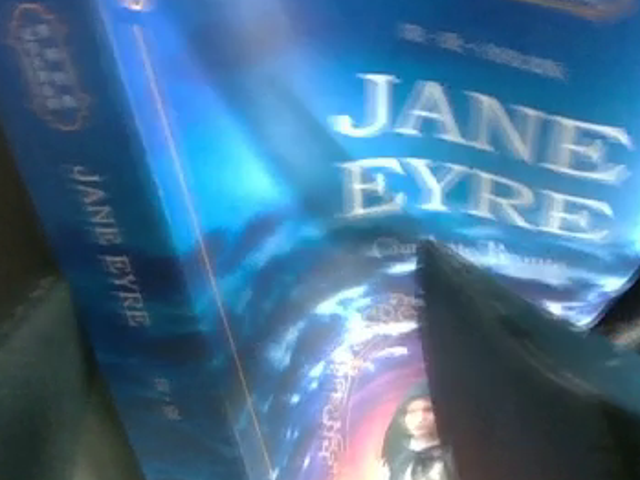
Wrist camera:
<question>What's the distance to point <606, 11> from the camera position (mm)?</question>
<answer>The camera is 114 mm from point <606, 11>.</answer>
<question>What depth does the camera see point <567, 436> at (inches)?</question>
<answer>Its depth is about 3.5 in.</answer>
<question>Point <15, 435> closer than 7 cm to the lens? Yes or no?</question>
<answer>No</answer>
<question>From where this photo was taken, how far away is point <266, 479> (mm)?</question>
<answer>Depth: 143 mm.</answer>
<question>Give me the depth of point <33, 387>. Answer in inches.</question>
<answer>Roughly 4.4 in from the viewpoint.</answer>
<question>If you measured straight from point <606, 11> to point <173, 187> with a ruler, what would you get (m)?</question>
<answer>They're about 0.073 m apart.</answer>
